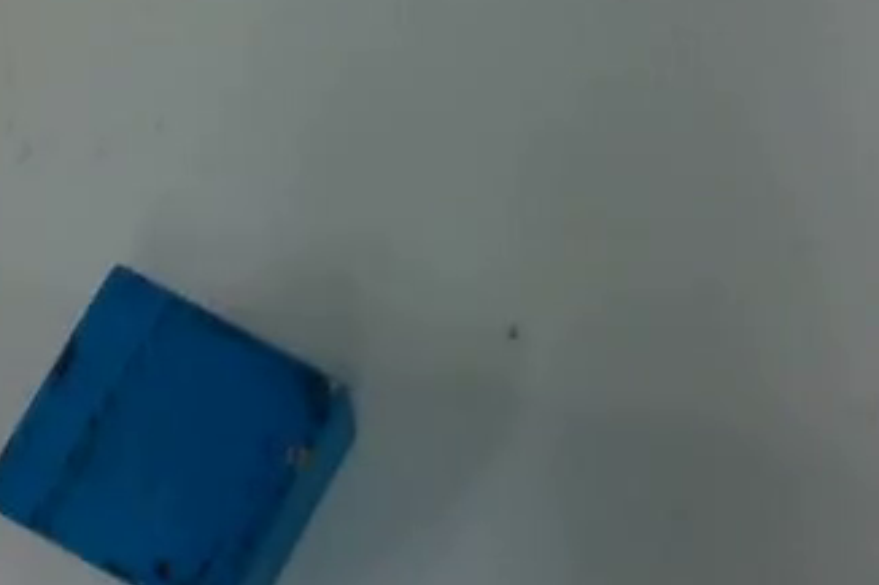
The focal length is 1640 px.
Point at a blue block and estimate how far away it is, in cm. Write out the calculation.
Pixel: (179, 446)
Edges: (109, 570), (241, 329)
Size in pixels = √((241 - 109)² + (570 - 329)²) = 275 px
True size ≈ 4.8 cm
Depth = focal length · true size / size in pixels = 1640 · 4.8 / 275 = 28.6 cm
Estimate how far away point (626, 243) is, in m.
0.343
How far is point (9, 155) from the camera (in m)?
0.353
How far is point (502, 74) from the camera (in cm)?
35.3
